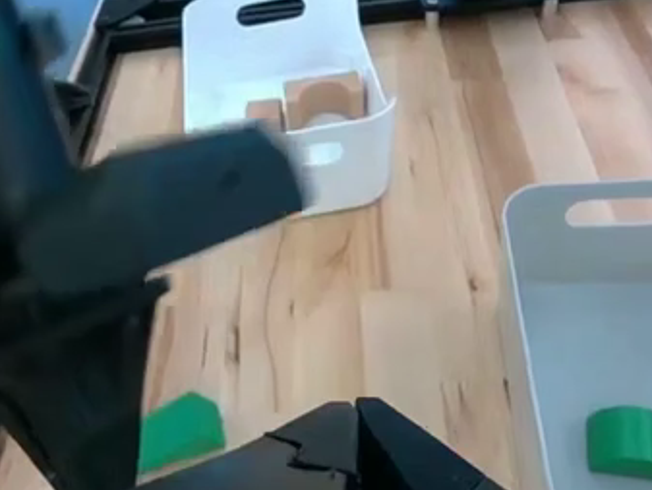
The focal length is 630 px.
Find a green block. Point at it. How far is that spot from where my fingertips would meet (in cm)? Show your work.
Where the fingertips would meet: pixel (351, 428), depth ≈ 11.0 cm
Green block: pixel (627, 430), depth ≈ 31.8 cm
Forward = object depth - fingertip depth = 31.8 - 11.0 = 20.8 cm
Right of the fingertips ≈ 16.1 cm
Down from the fingertips ≈ 3.8 cm
Straight-line distance = sqrt(forward^2 + right^2 + down^2) = sqrt(20.8^2 + 16.1^2 + 3.8^2) = 26.6 cm
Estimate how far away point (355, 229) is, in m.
0.45
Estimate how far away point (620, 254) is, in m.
0.37
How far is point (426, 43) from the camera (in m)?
0.58
